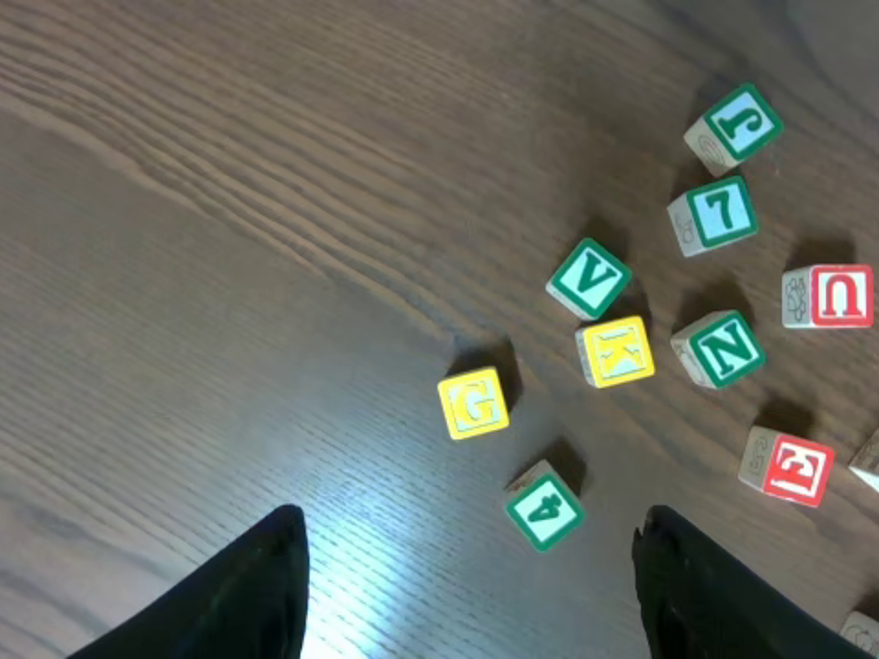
In image terms, the vertical direction the green block at pixel (x=592, y=277) must move to reach the yellow cube at pixel (x=469, y=390) is down.
As viewed by the camera, the green block at pixel (x=592, y=277) sits, relative to the gripper fingers, on the right.
